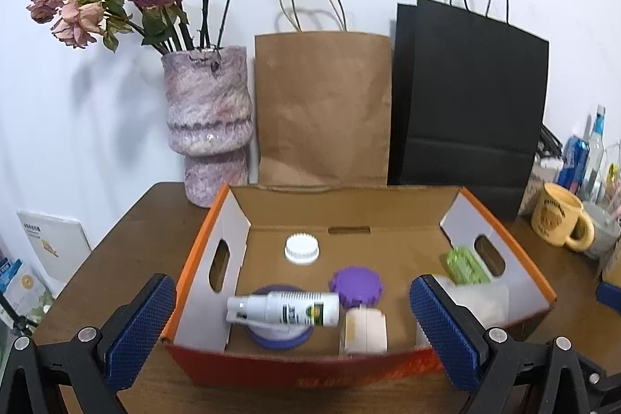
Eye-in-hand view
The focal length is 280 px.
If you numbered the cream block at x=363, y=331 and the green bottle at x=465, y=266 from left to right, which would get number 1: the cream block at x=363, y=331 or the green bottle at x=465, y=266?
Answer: the cream block
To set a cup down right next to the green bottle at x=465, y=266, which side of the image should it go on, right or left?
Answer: right
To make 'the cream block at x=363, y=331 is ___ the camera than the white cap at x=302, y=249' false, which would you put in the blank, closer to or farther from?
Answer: farther from
